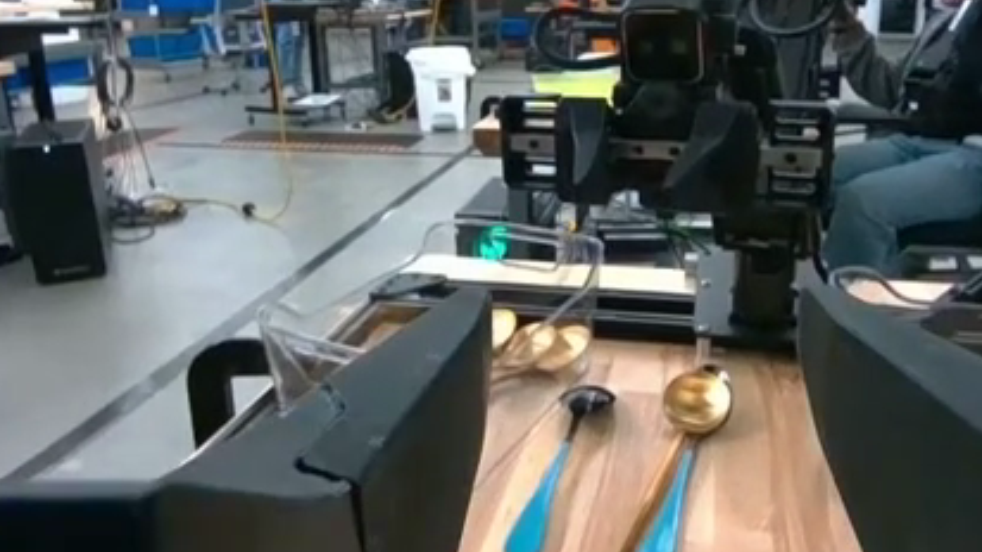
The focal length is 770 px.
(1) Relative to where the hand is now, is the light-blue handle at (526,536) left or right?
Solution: The light-blue handle at (526,536)? left.
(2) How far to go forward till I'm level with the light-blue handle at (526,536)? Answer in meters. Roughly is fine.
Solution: That'd be 0.26m.
